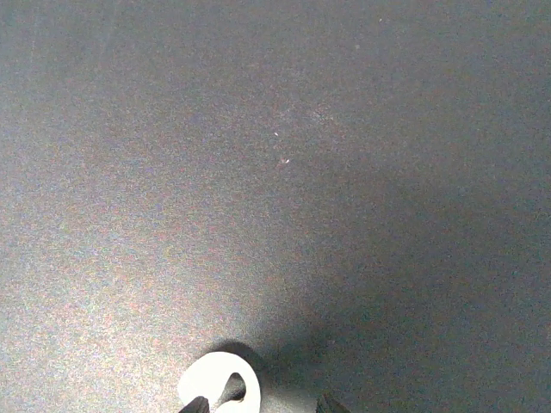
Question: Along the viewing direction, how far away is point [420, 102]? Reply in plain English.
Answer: By my estimate, point [420, 102] is 12.5 centimetres from the camera.

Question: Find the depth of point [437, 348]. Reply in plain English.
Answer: The camera sees point [437, 348] at a depth of 11.9 centimetres.

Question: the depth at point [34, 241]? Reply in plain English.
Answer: The image puts point [34, 241] at a depth of 13.9 centimetres.

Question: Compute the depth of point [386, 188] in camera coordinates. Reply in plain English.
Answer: The estimated depth of point [386, 188] from the camera is 12.4 centimetres.

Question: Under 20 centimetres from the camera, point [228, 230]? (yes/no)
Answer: Yes.

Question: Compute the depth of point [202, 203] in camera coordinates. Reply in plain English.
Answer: Relative to the camera, point [202, 203] sits at a depth of 13.2 centimetres.

